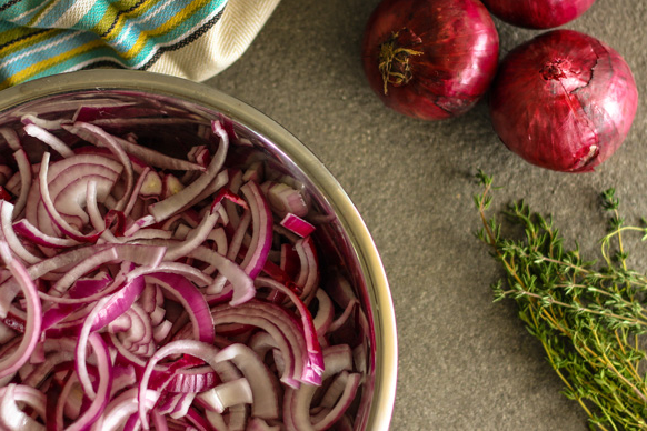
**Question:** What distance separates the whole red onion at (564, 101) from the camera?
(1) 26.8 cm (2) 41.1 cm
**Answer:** 2

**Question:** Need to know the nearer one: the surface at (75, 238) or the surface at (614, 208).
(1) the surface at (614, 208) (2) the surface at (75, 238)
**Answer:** 2

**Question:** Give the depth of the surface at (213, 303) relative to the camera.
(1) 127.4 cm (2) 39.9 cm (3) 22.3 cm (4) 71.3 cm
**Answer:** 2

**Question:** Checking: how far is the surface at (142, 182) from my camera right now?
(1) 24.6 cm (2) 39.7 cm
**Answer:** 2

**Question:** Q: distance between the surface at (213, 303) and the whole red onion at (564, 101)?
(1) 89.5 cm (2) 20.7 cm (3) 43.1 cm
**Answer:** 2

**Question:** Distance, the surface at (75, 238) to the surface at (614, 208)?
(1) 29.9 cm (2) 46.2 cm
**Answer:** 1

